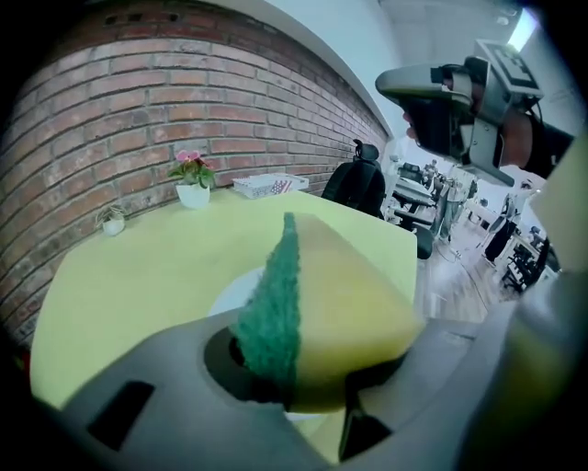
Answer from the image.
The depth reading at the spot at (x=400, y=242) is 10.1 inches.
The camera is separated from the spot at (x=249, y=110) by 15.8 inches.
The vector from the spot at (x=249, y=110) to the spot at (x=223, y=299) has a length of 23.6 inches.
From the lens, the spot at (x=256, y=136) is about 18.7 inches away.
